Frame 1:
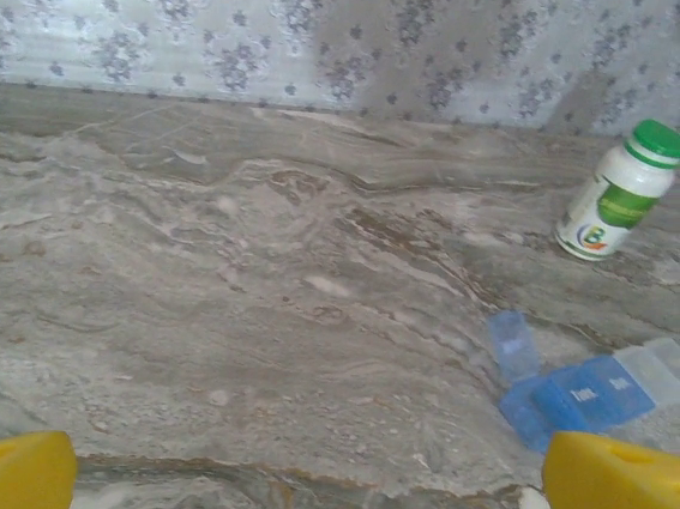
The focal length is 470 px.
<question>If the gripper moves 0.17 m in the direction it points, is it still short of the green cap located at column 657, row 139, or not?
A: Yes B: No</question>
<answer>A</answer>
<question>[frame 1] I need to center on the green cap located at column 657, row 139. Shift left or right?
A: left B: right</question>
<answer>B</answer>
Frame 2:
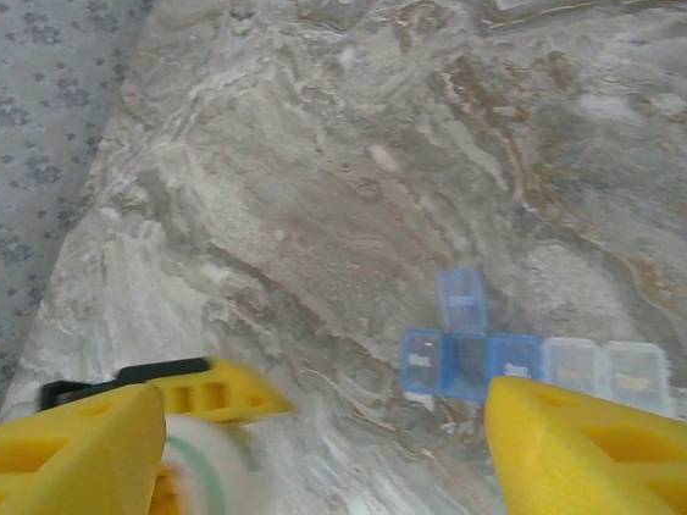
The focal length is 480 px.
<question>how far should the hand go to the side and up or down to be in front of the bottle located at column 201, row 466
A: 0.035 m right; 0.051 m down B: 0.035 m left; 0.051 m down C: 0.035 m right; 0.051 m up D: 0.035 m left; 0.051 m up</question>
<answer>B</answer>
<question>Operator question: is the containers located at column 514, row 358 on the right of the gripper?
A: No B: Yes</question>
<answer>B</answer>
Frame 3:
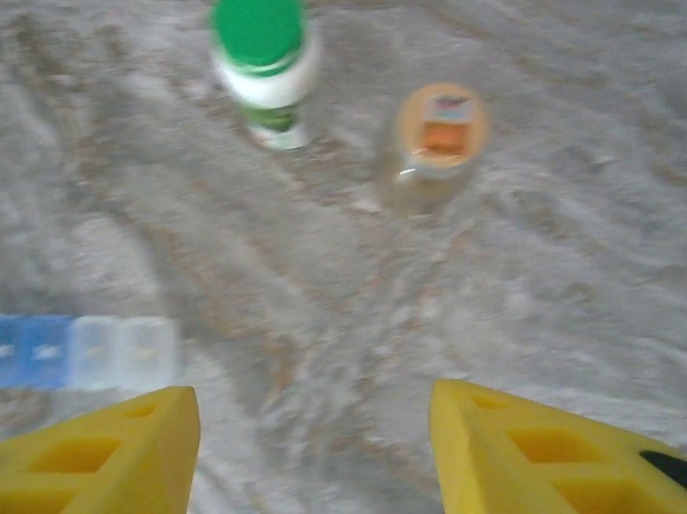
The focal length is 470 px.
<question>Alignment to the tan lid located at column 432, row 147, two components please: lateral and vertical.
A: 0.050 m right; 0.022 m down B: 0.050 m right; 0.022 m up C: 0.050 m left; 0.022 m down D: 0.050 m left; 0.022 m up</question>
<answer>B</answer>
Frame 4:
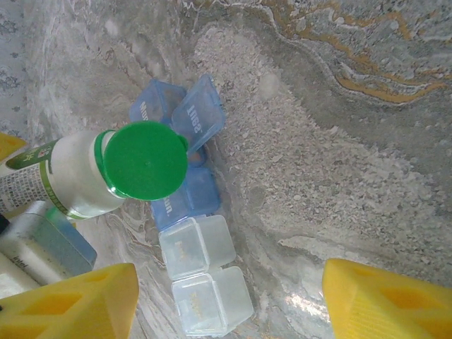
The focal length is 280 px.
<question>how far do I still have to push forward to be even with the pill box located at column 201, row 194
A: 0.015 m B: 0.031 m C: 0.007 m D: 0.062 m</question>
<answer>D</answer>
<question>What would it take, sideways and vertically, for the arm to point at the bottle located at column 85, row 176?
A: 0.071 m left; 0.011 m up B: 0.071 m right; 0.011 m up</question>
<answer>A</answer>
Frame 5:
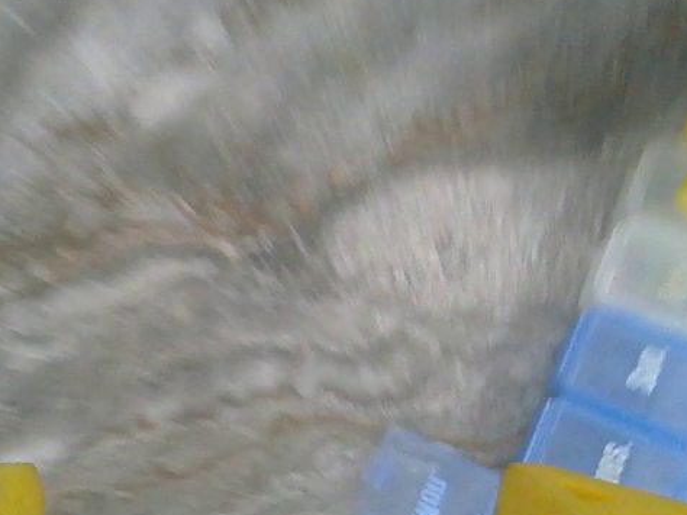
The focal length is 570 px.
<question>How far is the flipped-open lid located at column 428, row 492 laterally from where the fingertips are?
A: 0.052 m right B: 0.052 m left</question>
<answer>A</answer>
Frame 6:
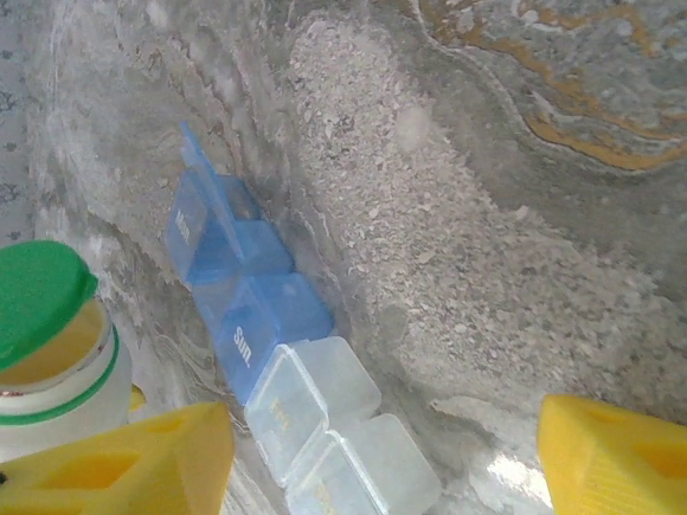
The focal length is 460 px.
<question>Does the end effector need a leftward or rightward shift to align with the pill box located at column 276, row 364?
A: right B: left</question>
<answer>B</answer>
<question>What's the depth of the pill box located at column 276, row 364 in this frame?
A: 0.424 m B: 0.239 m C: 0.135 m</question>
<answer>C</answer>
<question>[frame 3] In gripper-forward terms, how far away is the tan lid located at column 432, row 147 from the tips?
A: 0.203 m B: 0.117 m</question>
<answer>B</answer>
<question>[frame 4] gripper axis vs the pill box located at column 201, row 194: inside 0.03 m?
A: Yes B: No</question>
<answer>A</answer>
